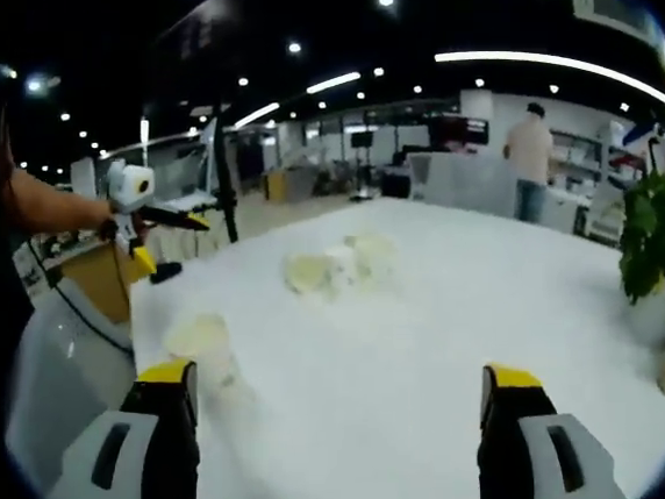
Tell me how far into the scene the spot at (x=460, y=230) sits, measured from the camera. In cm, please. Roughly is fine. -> It's roughly 72 cm from the lens.
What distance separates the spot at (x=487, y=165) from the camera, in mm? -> Around 899 mm.
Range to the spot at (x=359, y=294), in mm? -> Its depth is about 417 mm.
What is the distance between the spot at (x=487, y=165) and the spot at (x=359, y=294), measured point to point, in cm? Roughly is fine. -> Estimated: 92 cm.
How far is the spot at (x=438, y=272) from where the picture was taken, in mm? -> Roughly 477 mm.
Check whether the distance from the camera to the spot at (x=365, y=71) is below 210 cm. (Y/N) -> N
